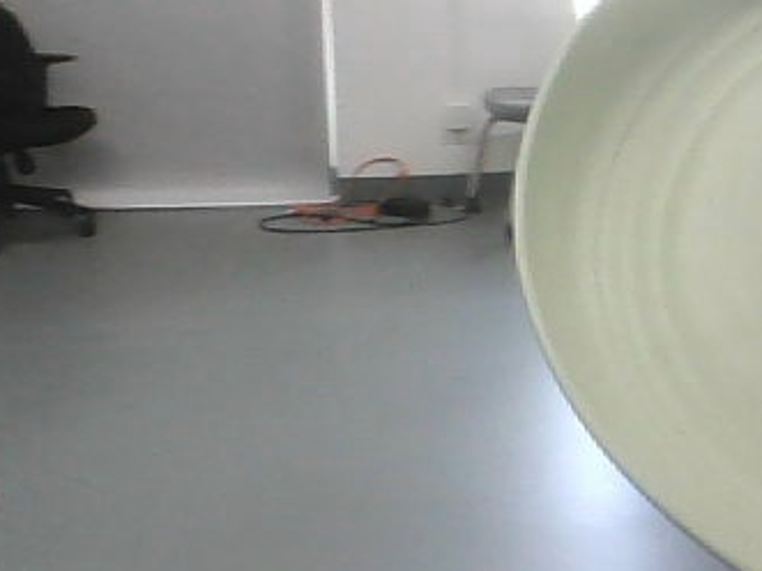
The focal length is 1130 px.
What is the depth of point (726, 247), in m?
0.259
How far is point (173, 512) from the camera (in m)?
2.076
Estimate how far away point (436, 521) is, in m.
2.035
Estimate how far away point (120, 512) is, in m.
2.120
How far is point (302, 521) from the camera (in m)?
2.023
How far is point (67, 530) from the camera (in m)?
2.048
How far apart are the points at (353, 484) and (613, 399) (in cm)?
196.1
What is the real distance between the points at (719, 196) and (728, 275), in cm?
2.3
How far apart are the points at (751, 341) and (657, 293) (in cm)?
2.4
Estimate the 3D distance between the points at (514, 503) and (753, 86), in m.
1.786
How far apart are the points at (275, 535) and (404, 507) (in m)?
0.257
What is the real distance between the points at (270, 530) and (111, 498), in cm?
34.6
